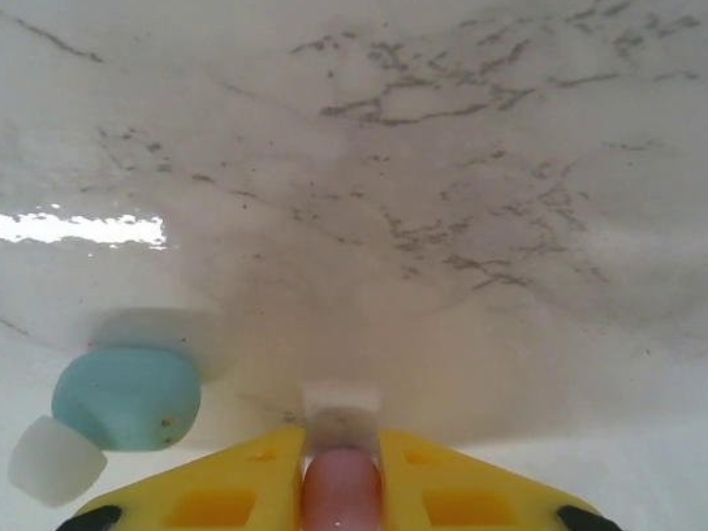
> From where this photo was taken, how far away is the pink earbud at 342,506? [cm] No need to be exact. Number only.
8
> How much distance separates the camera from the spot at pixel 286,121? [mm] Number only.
65
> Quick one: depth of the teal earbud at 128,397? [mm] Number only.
75
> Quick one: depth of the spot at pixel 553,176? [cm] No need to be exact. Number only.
7
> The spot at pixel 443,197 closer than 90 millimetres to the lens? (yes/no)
Yes
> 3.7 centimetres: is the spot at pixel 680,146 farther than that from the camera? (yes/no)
Yes
